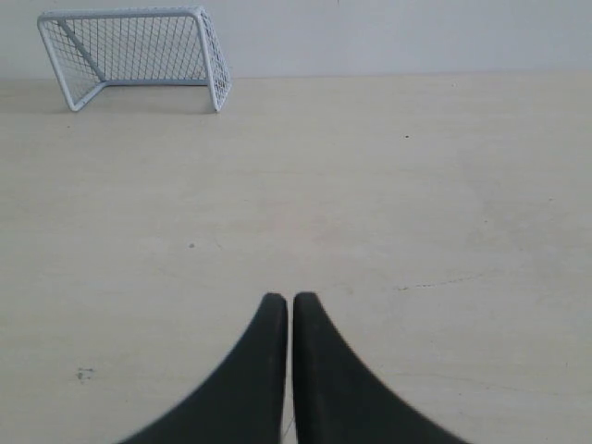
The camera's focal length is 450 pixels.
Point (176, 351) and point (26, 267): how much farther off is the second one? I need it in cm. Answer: 8 cm.
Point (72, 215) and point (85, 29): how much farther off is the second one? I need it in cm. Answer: 18 cm.
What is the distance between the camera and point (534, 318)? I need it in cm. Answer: 31 cm.
